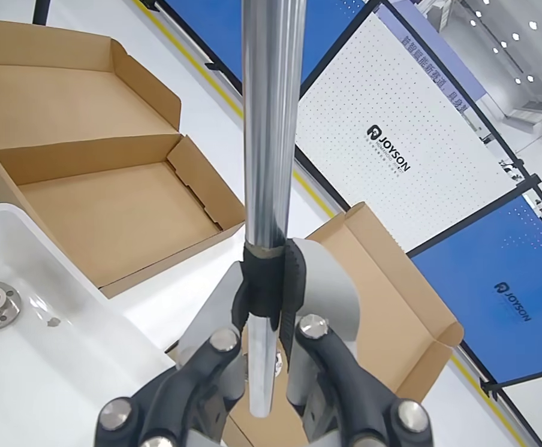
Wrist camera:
Query: At what distance from the camera does the metal rod at pixel (267, 111) appear in inches?
Result: 3.4 in
Query: What's the camera's distance to the spot at (208, 319) in inches?
Result: 3.6 in
Query: Is the spot at (30, 418) farther from the camera than the spot at (521, 332), or is it the other way around?
Result: the spot at (521, 332)
